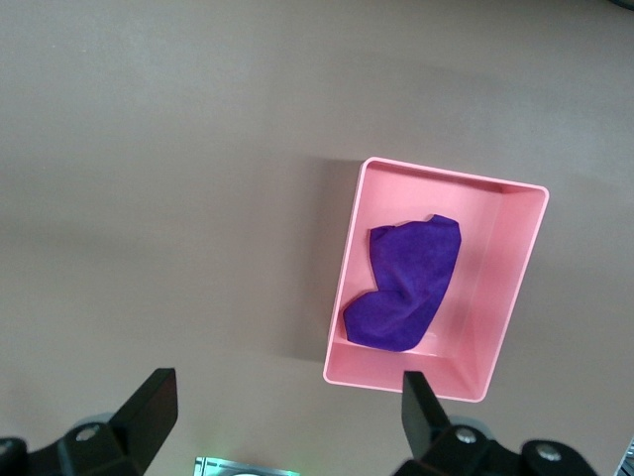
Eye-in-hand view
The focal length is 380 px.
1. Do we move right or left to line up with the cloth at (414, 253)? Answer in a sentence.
From the hand's current position, the cloth at (414, 253) is to the right.
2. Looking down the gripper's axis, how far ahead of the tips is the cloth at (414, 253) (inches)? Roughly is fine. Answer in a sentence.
To be level with the cloth at (414, 253), the gripper must still advance 16 in.
